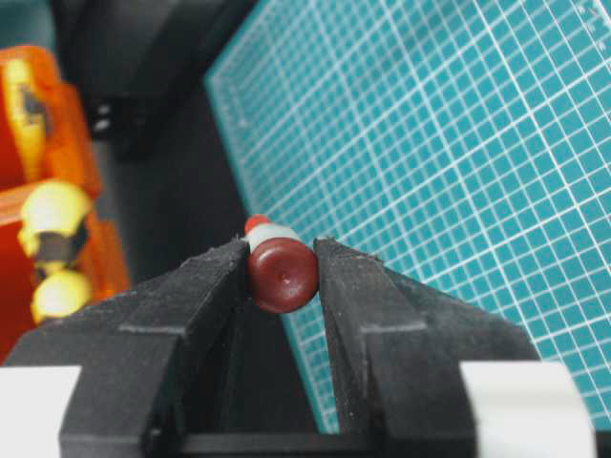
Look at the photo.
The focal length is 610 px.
1. Seen from the camera, which is farther off, the spot at column 277, row 167 or the dark red butt at column 284, row 275?
[A] the dark red butt at column 284, row 275 [B] the spot at column 277, row 167
B
2. Give me the range from the camera to the spot at column 516, row 138.
[A] 765 mm [B] 480 mm [C] 302 mm
C
3. Length of the straight line joining the spot at column 277, row 167 and the dark red butt at column 284, row 275?
[A] 185 mm [B] 516 mm [C] 111 mm [D] 309 mm
D
4. Give the depth of the spot at column 519, row 116 relative to the camera.
[A] 1407 mm [B] 649 mm [C] 299 mm
C
5. Does the spot at column 309, row 226 appear deeper in the image than the spot at column 453, row 103?
[A] No [B] Yes
B
